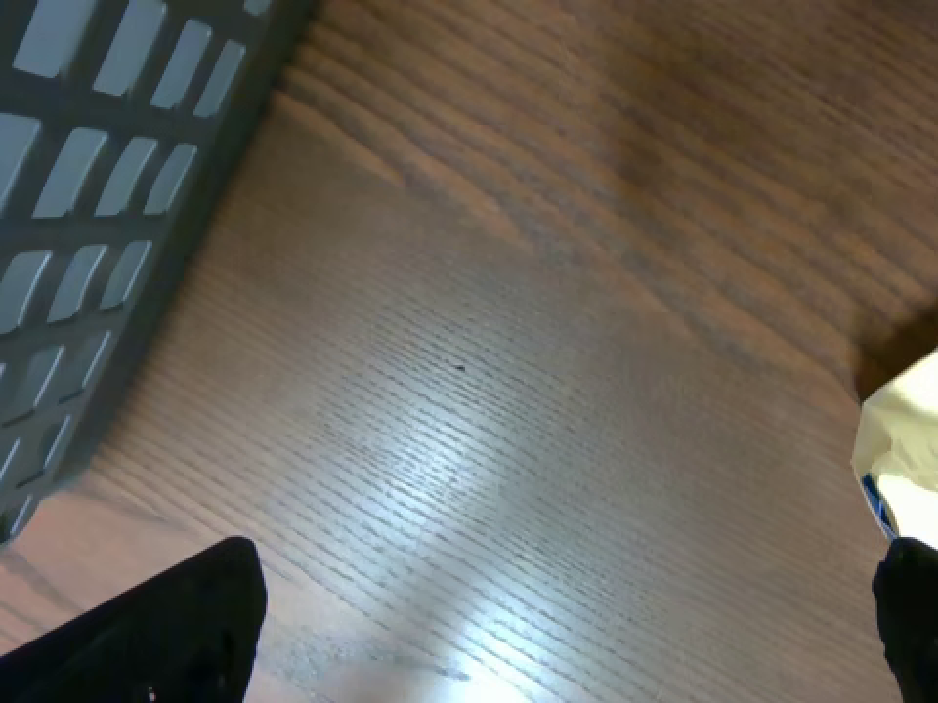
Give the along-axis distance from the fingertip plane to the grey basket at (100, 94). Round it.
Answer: About 0.09 meters
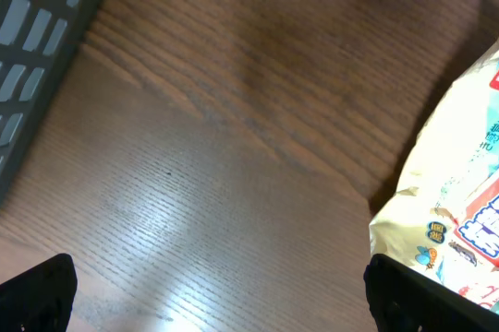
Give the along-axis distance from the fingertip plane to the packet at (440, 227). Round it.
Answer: About 0.11 meters
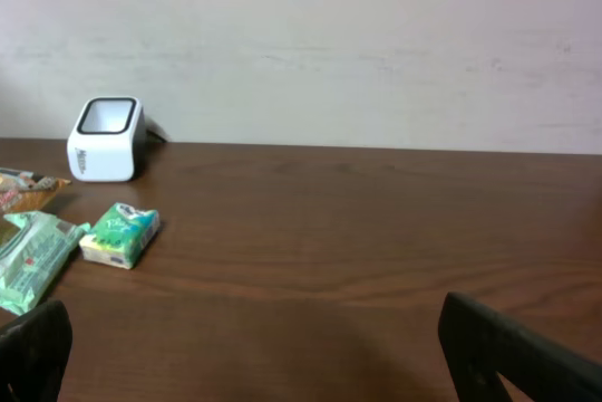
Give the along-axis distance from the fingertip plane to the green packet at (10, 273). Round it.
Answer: About 0.17 meters
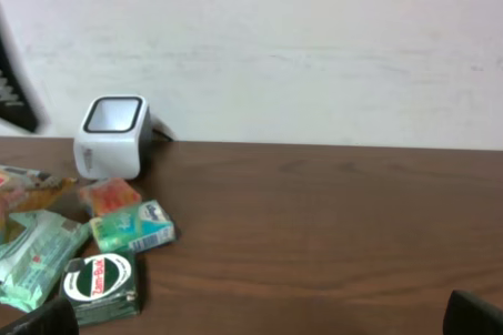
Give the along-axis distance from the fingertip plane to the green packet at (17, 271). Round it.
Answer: About 0.17 meters
